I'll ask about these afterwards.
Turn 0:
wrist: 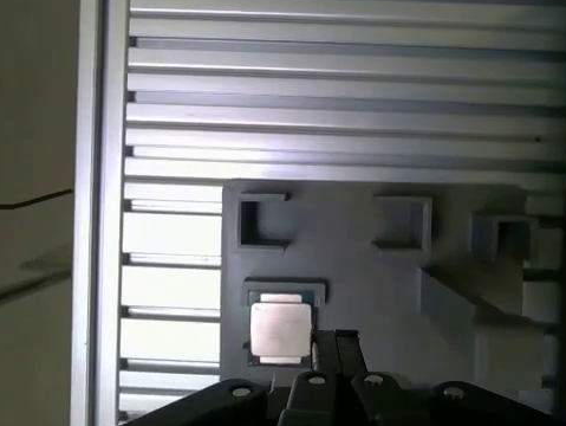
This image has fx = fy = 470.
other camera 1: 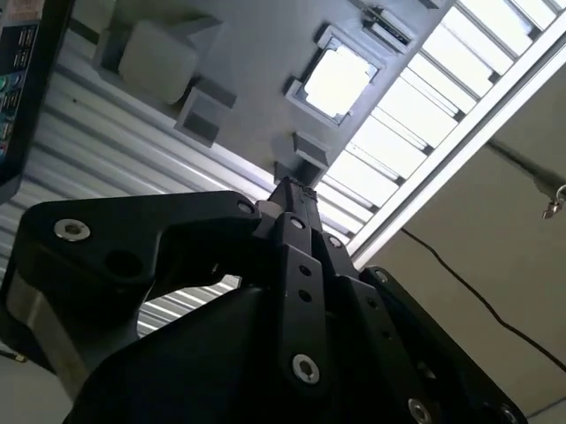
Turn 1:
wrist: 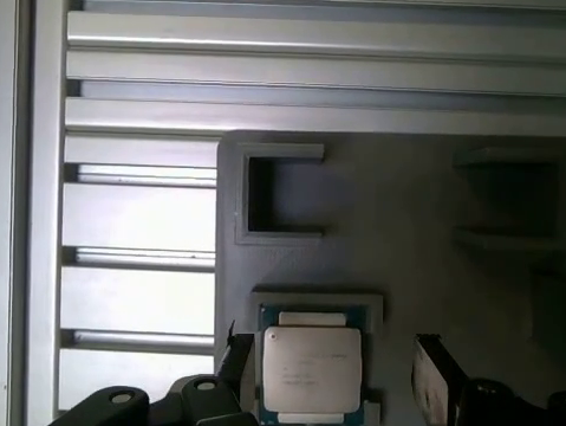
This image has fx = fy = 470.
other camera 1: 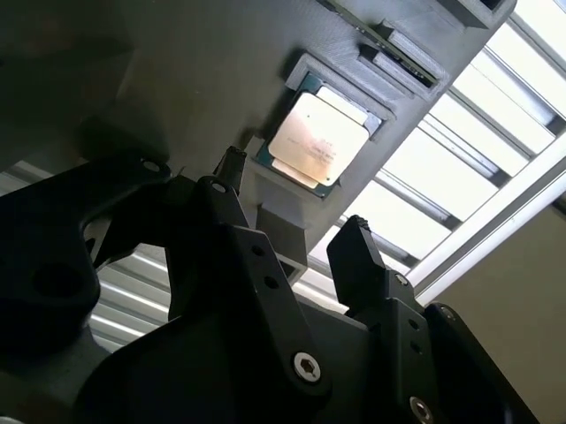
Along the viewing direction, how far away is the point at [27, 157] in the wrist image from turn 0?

~1.199 metres

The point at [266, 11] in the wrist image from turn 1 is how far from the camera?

~0.217 metres

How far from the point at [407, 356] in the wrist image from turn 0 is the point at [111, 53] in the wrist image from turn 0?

~0.308 metres

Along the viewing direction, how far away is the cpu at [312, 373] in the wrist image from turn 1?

~0.199 metres

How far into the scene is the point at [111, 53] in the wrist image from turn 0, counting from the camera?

~0.342 metres

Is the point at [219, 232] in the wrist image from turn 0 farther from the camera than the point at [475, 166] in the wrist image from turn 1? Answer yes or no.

Yes

